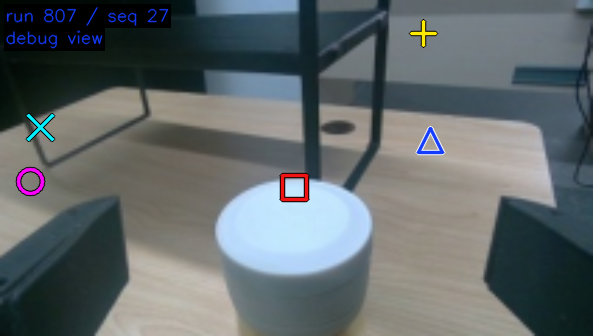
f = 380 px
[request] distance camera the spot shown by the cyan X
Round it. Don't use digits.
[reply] Thirty-two inches.
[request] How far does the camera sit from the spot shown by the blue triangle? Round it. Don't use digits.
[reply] Twenty-five inches.
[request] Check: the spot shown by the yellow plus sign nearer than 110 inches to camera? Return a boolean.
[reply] True
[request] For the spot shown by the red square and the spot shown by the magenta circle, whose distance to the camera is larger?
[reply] The spot shown by the magenta circle.
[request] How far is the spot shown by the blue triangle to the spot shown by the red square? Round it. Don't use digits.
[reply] Twenty-one inches.
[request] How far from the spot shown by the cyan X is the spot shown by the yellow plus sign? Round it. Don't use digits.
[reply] Fifty-six inches.
